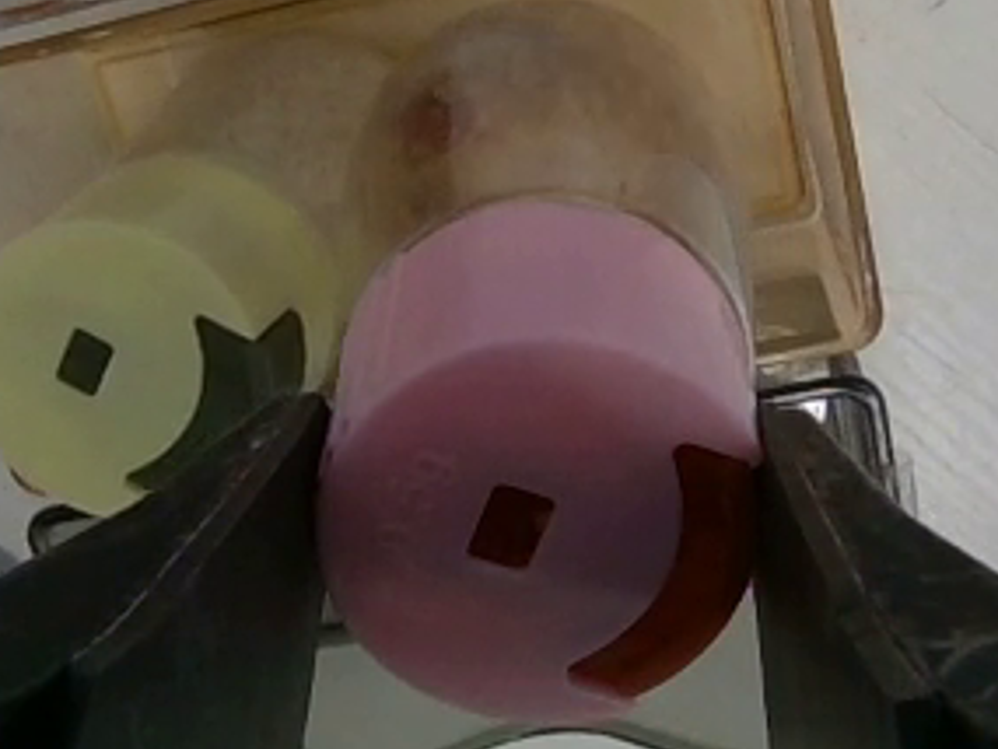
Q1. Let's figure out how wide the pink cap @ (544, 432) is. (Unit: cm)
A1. 4.0 centimeters

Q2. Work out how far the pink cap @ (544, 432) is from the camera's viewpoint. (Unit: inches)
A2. 5.2 inches

